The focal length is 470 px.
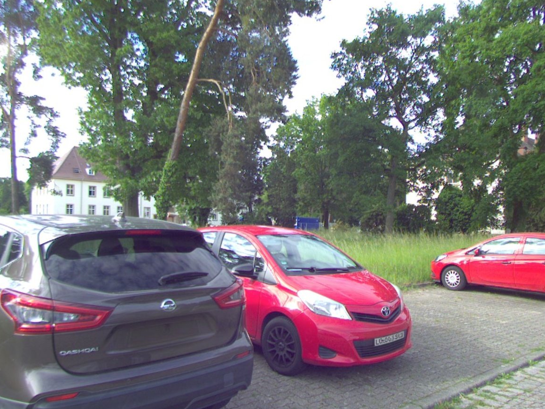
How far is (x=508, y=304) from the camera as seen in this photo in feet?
31.2

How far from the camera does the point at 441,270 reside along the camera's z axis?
11.7 meters

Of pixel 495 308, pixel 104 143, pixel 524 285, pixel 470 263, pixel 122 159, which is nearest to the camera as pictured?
pixel 495 308

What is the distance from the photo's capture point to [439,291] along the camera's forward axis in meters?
11.0

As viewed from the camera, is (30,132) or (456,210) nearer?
(30,132)

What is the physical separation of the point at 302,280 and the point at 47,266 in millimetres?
2756

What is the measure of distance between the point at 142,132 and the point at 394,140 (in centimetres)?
1620

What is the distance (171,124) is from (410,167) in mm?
18321

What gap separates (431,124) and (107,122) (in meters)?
26.6

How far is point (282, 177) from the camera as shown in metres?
58.4

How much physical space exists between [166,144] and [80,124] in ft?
20.0

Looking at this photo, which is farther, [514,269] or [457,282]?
[457,282]

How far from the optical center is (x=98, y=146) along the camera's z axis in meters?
28.9

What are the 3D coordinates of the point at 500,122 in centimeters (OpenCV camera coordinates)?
(1843, -637, 3779)

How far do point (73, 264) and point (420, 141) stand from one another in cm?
3337

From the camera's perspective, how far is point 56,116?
41.4 m

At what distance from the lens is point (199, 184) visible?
29479 millimetres

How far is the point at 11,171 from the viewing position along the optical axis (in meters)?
39.7

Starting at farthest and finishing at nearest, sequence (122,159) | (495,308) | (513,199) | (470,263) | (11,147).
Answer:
(11,147)
(513,199)
(122,159)
(470,263)
(495,308)

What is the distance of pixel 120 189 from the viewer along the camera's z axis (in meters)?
30.0

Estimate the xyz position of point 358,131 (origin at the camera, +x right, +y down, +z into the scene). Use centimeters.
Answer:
(620, -506, 3373)

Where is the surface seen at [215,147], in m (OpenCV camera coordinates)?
(-3.34, -3.19, 27.43)

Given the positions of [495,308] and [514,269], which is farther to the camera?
[514,269]
